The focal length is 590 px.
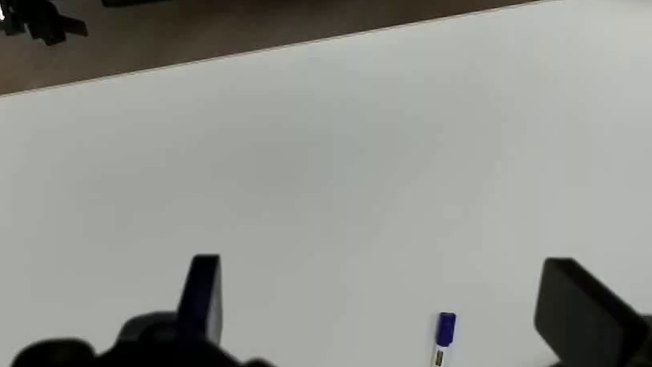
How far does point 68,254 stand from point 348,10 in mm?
992

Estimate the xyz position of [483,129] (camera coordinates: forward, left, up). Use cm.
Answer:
(66.3, -17.0, 5.8)

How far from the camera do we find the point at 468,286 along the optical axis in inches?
27.70

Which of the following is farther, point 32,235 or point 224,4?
point 224,4

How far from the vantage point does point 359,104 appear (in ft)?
2.08

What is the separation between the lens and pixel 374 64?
0.63 meters

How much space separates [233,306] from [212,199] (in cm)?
12.8

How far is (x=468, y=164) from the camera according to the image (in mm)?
668

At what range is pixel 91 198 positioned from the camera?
61.1 cm

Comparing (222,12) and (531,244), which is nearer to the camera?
(531,244)

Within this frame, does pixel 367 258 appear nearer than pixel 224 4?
Yes

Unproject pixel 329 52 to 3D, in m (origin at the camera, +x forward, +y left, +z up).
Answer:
(0.617, -0.002, 0.135)

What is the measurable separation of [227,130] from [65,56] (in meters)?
0.92

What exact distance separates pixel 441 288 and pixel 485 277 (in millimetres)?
53

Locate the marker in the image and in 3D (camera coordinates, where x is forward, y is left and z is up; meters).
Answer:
[440,352], at (0.710, -0.135, -0.201)

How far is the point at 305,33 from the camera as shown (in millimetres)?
1418

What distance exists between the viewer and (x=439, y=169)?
0.67 meters

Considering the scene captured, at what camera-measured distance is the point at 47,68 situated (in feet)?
4.40
